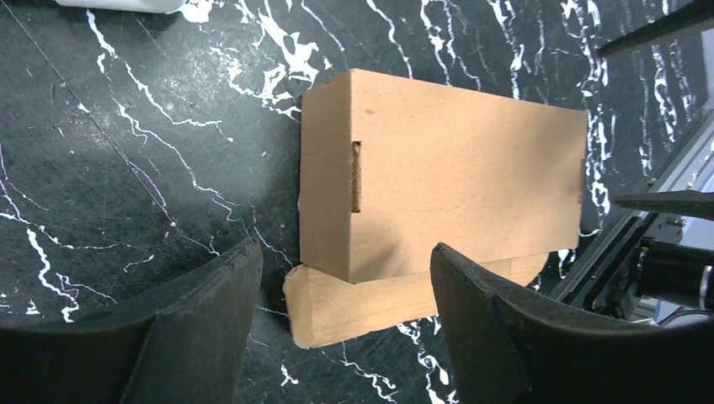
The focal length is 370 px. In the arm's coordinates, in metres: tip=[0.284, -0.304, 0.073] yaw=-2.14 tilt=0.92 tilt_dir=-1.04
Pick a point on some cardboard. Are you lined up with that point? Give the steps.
Cardboard: pixel (439, 163)
Going straight down, the gripper lands at: (324, 241)
Error right in the picture: about 0.055 m
Error up in the picture: about 0.035 m
Picture right, in the arm's axes = (cos(yaw), sin(yaw)) = (cos(-2.14), sin(-2.14)) = (-0.539, -0.842)
Picture up, in the arm's axes = (-sin(yaw), cos(yaw)) = (0.842, -0.539)
Move = error right * picture right + error up * picture up = 0.055 * (-0.539, -0.842) + 0.035 * (0.842, -0.539) = (0.000, -0.065) m
New position = tip + move = (0.284, -0.304) + (0.000, -0.065) = (0.284, -0.369) m
Distance to move = sqrt(0.000^2 + (-0.065)^2) = 0.065 m
Lined up (within 0.02 m)? 0.065 >= 0.02, so no
